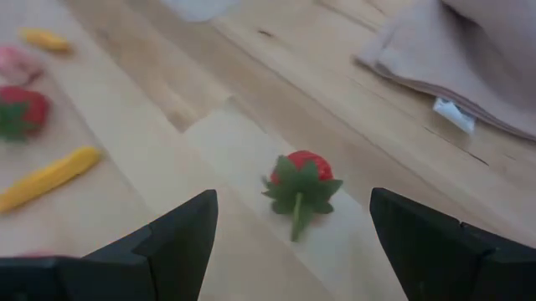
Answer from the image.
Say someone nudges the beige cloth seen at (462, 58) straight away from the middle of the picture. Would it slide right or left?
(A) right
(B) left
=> (A)
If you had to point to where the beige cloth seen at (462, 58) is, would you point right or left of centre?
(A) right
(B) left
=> (A)
